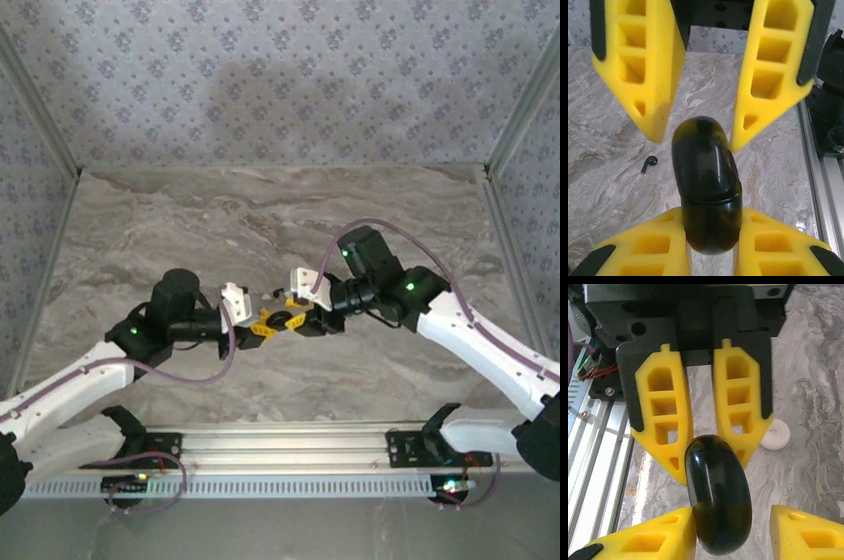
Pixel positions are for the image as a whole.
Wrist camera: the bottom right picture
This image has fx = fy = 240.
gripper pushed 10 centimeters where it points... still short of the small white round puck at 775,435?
yes
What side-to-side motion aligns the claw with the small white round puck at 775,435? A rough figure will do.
right by 0.06 meters
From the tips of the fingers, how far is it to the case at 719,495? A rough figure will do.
0.02 meters
